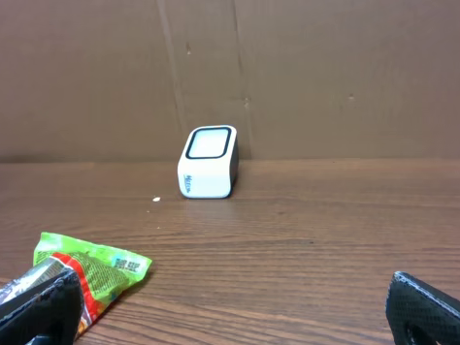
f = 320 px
(1) How far in front of the tool tip does the green packet at x=110, y=267 sit along the gripper's axis, ignoring sideways offset, in mm? Leave out the unit.
Solution: 207
(2) Sideways adjustment for the green packet at x=110, y=267, in mm? Leave out the unit. Use signs: + is right.
Solution: -141
